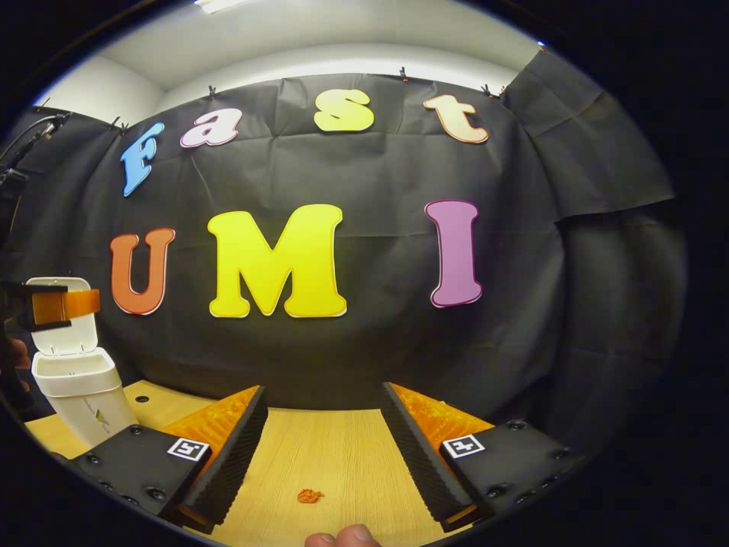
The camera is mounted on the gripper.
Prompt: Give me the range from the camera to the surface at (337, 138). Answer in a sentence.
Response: It's about 63.4 cm away.

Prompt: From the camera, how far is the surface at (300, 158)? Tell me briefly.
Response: Close to 61.0 cm.

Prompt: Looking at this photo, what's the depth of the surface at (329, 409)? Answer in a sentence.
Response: It's 60.4 cm away.

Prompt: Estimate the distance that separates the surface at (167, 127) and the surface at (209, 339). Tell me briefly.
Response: Roughly 97.5 cm.

